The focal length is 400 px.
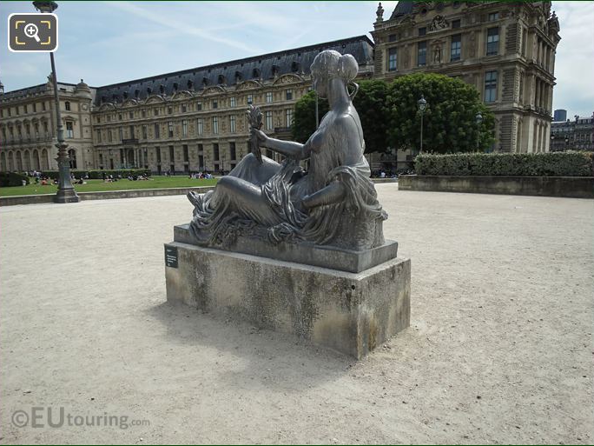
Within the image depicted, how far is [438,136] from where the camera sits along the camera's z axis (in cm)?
3442

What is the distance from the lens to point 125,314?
4279 millimetres

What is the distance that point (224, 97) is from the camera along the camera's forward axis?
71.7 m

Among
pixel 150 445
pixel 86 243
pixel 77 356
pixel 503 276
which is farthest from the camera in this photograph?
pixel 86 243

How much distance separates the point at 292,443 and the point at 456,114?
36.4 metres

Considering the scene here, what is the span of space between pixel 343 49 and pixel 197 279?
59852mm

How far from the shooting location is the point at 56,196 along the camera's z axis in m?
17.8

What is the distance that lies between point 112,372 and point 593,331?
4137 mm

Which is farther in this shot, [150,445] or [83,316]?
[83,316]

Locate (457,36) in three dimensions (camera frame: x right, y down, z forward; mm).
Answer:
(18184, -21098, 45991)

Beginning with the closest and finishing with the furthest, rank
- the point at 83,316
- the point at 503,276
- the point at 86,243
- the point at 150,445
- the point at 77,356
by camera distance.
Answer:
the point at 150,445
the point at 77,356
the point at 83,316
the point at 503,276
the point at 86,243

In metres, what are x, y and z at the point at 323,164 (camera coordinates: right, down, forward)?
(0.24, -0.52, 3.64)

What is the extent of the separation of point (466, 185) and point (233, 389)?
1981cm

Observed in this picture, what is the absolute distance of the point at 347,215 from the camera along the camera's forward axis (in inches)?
133

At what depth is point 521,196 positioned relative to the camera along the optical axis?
18.0 meters

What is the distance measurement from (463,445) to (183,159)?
8135cm

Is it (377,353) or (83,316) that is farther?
(83,316)

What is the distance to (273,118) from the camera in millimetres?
67496

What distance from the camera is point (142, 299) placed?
476 cm

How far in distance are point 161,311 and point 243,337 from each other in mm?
1212

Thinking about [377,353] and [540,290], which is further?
[540,290]

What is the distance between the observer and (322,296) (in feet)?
10.9

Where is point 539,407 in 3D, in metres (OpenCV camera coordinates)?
(1.54, 1.17, 2.56)
